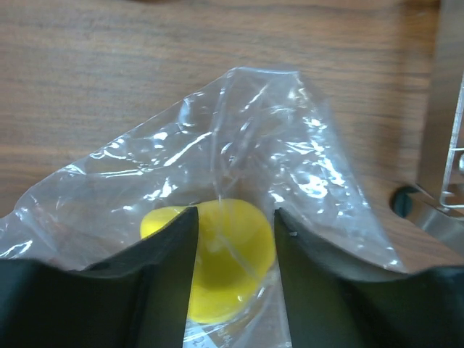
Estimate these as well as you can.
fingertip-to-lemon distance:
0.04 meters
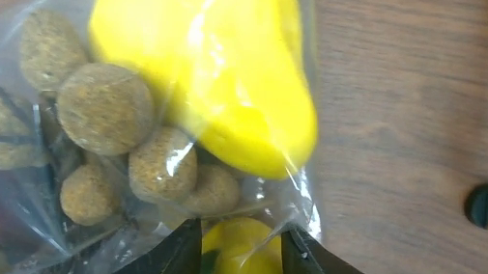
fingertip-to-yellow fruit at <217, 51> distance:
0.07 meters
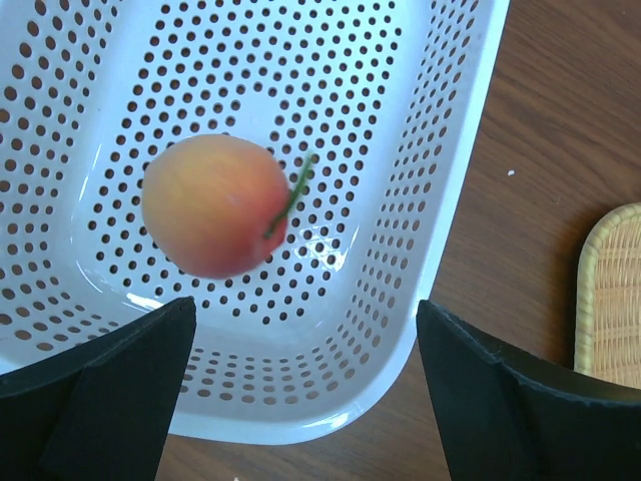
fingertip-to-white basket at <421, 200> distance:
0.11 meters
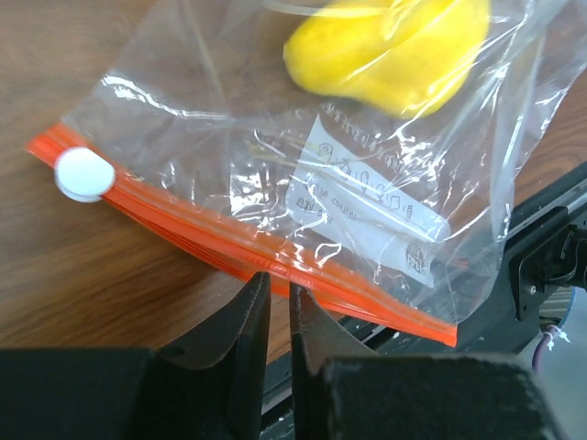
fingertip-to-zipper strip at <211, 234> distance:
0.04 meters
